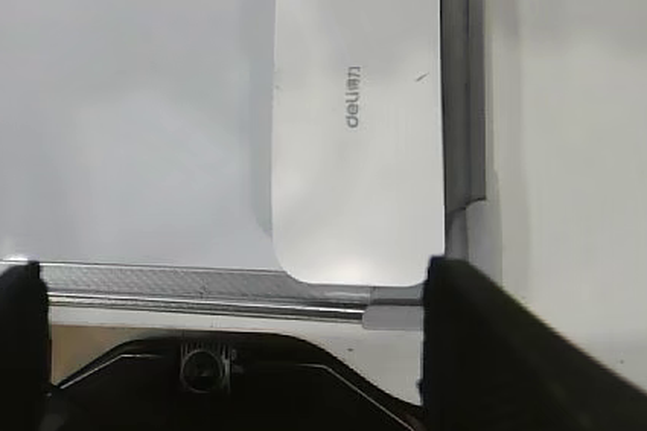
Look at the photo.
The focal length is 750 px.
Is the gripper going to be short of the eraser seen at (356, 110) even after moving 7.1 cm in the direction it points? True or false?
True
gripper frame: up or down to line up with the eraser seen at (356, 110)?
Down
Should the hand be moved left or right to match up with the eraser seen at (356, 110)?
Right
